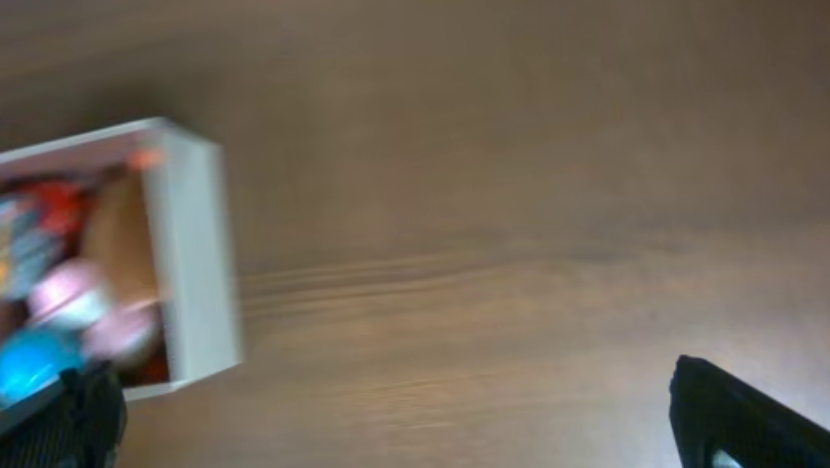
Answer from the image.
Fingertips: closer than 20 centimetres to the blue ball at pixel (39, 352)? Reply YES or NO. NO
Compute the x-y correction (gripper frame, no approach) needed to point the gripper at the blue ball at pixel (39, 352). left by 25.2 centimetres, down by 19.7 centimetres
